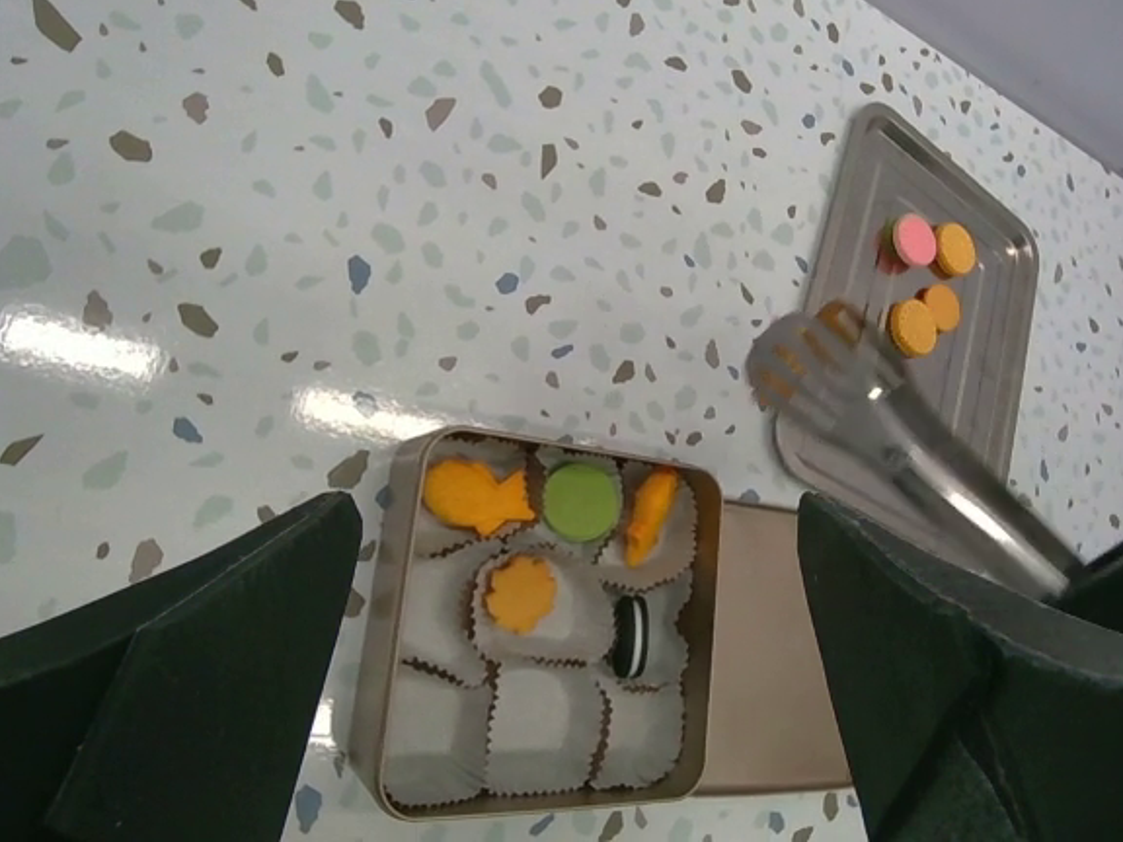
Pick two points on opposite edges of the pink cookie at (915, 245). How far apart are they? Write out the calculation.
Real size ≈ 4.7 cm
Edge pixels: (901, 216), (925, 265)
Apparent size = √((925 − 901)² + (265 − 216)²) = 55 px
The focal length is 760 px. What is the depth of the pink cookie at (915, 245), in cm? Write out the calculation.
Distance = focal length × real size ÷ apparent size = 760 × 4.7 ÷ 55 = 64.9 cm
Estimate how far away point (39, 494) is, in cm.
33.6
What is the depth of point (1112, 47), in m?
0.731
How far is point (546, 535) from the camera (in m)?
0.439
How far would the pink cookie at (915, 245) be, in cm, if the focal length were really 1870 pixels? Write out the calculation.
Distance = focal length × real size ÷ apparent size = 1870 × 4.7 ÷ 55 = 159.8 cm
